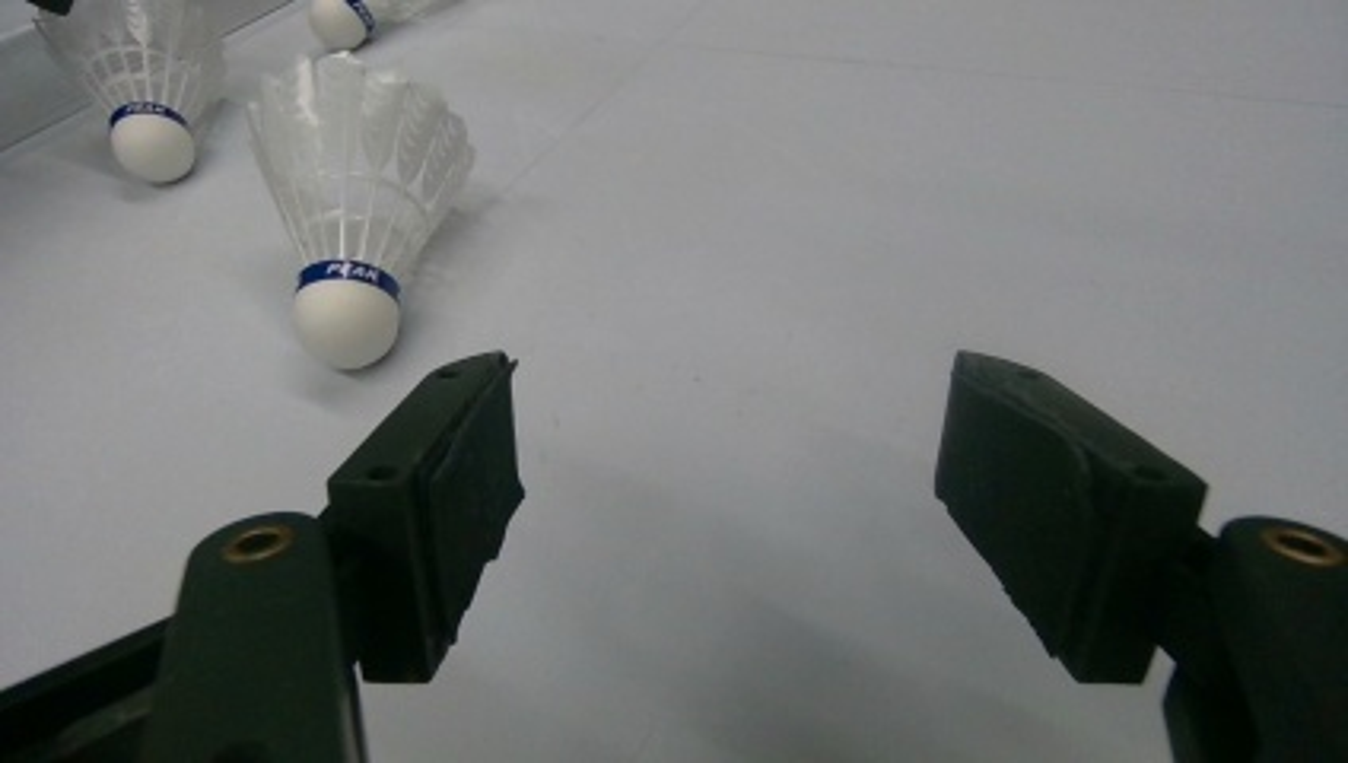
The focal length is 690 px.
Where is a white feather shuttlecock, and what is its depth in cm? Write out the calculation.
Position in the image: (364, 151)
Edges: (340, 56), (400, 307)
Apparent span = √((400 - 340)² + (307 - 56)²) = 258 px
True span ≈ 6.9 cm
Distance from the camera = focal length × true span / apparent span = 690 × 6.9 / 258 = 18.5 cm
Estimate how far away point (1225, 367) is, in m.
0.154
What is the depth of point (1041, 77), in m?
0.249
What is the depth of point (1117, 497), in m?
0.067
